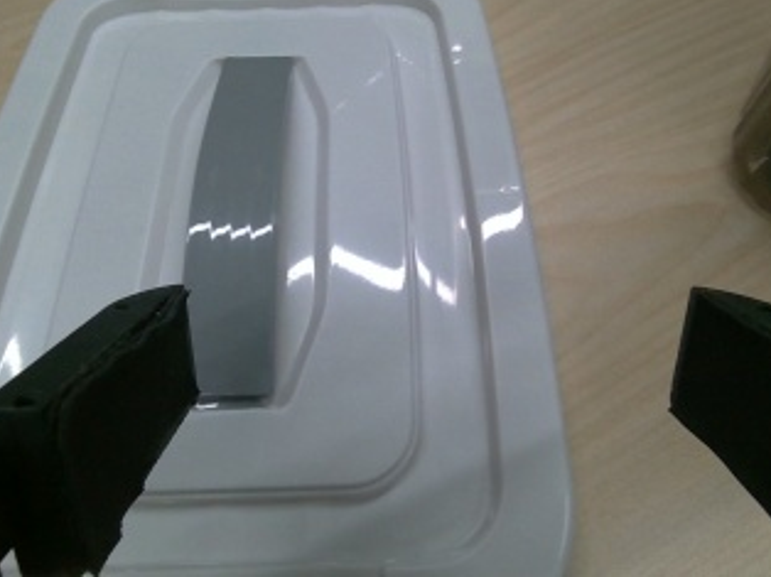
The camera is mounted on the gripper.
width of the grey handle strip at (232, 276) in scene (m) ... 0.025
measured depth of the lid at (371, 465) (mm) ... 140
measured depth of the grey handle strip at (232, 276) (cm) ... 14.8
